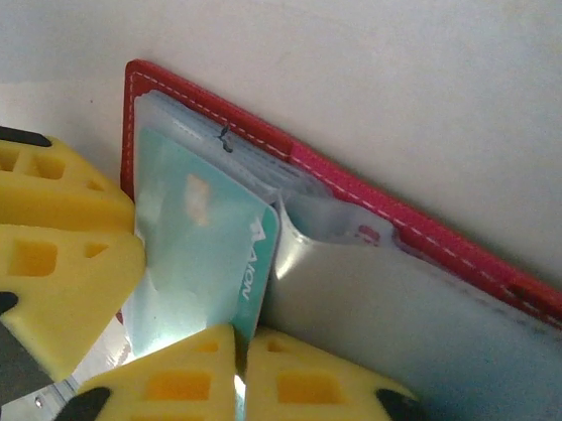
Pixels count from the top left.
the teal credit card offset left or right of the jaws: left 8 millimetres
left/right shift for the red card holder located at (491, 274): right 38 millimetres
fingers-to-teal credit card vertical offset, gripper frame: up 25 millimetres
hand-cam up/down offset from the gripper's centerline to the red card holder: up 35 millimetres
